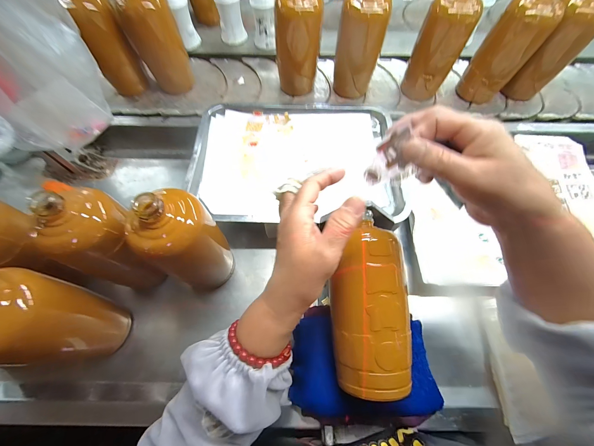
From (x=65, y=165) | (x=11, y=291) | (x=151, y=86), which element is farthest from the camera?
(x=151, y=86)

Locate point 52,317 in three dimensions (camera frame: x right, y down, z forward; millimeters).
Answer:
(-247, 96, 255)

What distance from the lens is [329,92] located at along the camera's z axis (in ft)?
1.827

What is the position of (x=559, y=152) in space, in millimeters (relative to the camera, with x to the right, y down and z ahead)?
(507, -135, 485)

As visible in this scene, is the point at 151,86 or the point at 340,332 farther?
the point at 151,86

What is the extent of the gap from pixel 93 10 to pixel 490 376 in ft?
2.685

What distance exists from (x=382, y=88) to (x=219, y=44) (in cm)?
40.6

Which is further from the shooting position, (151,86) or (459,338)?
(151,86)

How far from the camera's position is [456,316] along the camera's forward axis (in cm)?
36.6

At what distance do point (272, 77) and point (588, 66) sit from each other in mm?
769

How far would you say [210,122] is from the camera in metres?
0.466

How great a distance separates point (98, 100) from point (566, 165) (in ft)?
2.686

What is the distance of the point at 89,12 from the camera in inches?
16.64

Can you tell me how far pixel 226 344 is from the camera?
22.4cm

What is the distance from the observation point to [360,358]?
241 mm

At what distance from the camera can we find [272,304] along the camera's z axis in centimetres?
21.3

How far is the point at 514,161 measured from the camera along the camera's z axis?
18.4 centimetres

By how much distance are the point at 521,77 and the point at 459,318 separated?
1.706 ft

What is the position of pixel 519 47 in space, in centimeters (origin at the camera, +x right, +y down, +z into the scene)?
(39.9, -31.4, 45.3)

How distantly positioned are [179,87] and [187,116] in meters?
0.083

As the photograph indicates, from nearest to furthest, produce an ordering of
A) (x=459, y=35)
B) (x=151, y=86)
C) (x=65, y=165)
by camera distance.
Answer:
1. (x=459, y=35)
2. (x=65, y=165)
3. (x=151, y=86)

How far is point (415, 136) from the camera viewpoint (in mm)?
216
